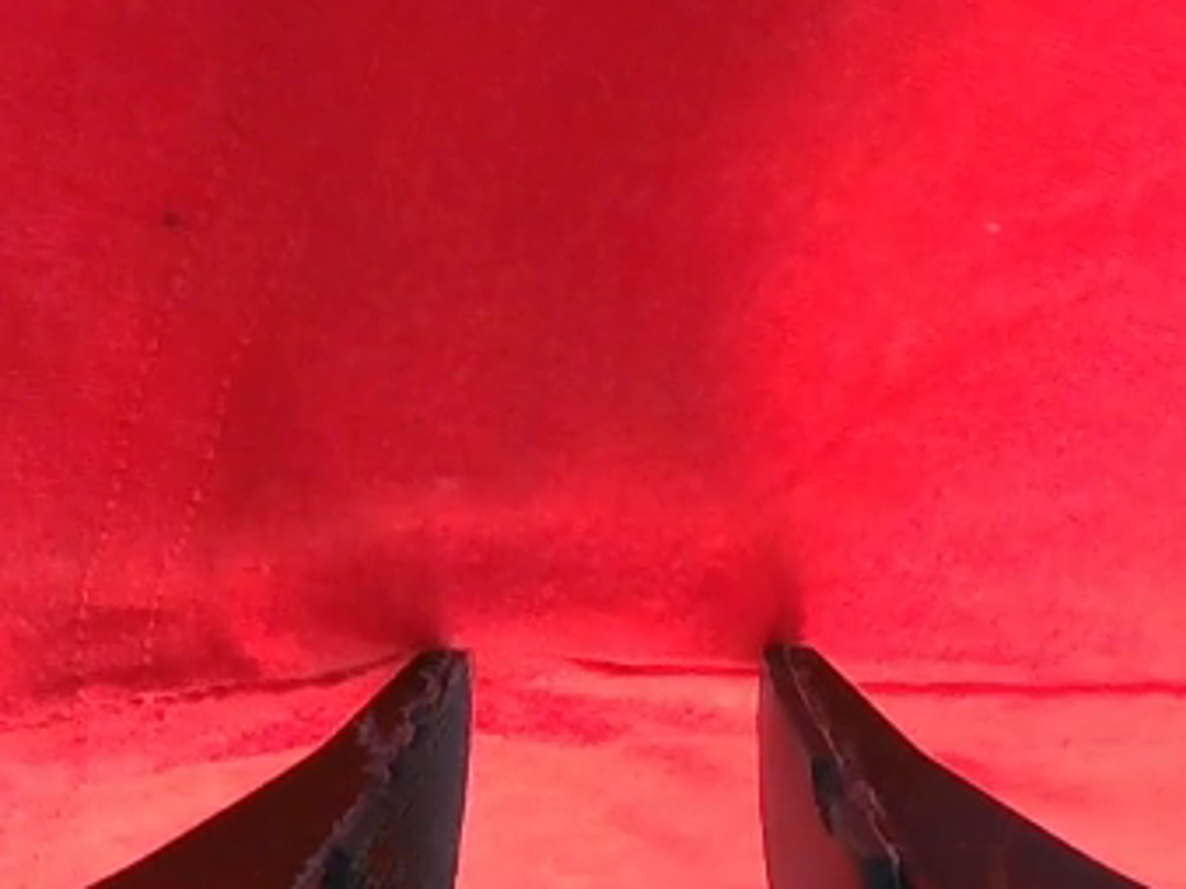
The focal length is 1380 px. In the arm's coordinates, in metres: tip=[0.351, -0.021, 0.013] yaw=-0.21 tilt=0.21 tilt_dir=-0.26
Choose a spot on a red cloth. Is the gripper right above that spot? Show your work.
Red cloth: at (1054, 176)
Going straight down, the gripper lands at: (612, 629)
Error right in the picture ≈ 0.039 m
Error up in the picture ≈ 0.054 m
Picture right, in the arm's axes = (cos(yaw), sin(yaw)) = (cos(-0.21), sin(-0.21)) = (0.978, -0.208)
Picture up, in the arm's axes = (-sin(yaw), cos(yaw)) = (0.208, 0.978)
Move = error right × picture right + error up × picture up = 0.039 × (0.978, -0.208) + 0.054 × (0.208, 0.978) = (0.049, 0.045) m
Goal = tip + move = (0.351, -0.021) + (0.049, 0.045) = (0.400, 0.024) m
Distance to move = √(0.049² + 0.045²) = 0.067 m
Lined up (within 0.02 m)? 0.067 ≥ 0.02, so no
